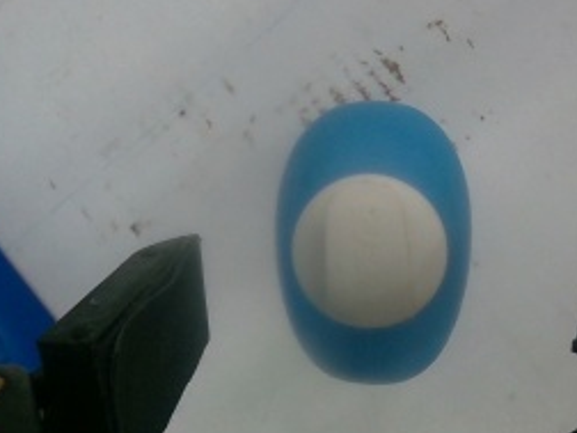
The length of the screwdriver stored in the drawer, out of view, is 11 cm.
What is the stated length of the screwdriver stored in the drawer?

The stated length of the screwdriver is 11 cm.

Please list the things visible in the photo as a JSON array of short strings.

["blue bottle with a pale cap", "white surface with brown marks", "dark gripper jaw", "blue object at the left edge", "small dark object at the right edge"]

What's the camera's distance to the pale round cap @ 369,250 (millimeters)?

approx. 97 mm

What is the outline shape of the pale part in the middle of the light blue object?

Round, roughly circular

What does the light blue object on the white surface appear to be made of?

It appears to be made of plastic.

